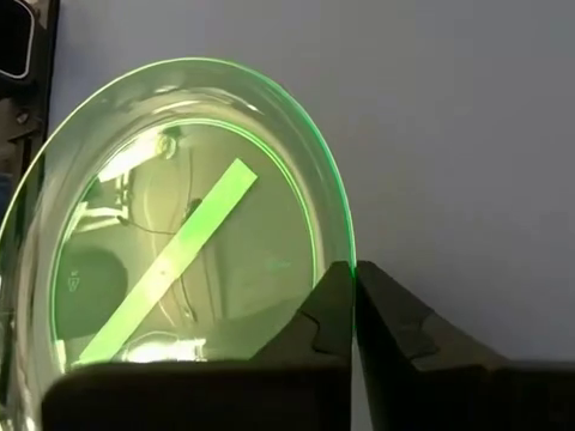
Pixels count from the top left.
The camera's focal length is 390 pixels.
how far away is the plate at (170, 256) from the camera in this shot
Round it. roughly 0.15 m
